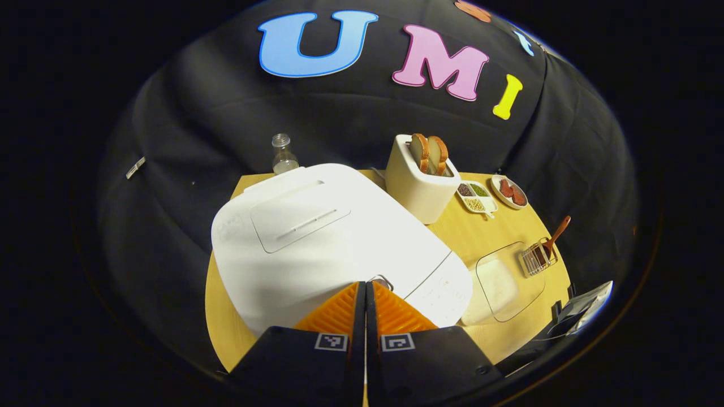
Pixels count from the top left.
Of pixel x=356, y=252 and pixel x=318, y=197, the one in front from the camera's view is pixel x=356, y=252.
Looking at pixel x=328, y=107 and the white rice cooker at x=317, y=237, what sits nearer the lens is the white rice cooker at x=317, y=237.
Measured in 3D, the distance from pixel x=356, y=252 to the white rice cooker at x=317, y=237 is 44 mm.
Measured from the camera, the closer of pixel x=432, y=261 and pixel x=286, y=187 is pixel x=432, y=261.
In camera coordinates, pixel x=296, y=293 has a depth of 133 mm.
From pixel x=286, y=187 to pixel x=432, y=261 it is 204 mm.
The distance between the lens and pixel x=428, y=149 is 335 mm.
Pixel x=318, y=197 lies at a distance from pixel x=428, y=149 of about 252 mm.
